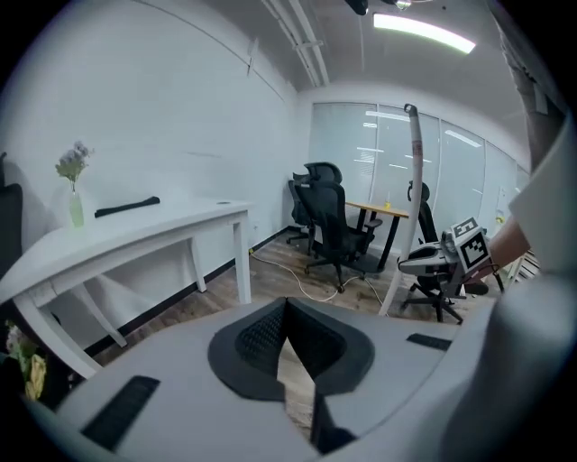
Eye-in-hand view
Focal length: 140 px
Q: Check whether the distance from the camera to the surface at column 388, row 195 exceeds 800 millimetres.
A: Yes.
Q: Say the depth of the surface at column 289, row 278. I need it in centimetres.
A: 130.6 centimetres.
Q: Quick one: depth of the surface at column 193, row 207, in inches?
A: 18.8 inches.
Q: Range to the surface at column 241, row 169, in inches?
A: 48.1 inches.
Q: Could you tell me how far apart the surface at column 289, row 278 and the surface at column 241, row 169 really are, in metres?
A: 1.172 metres.
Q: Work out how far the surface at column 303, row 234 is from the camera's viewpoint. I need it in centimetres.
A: 216.6 centimetres.
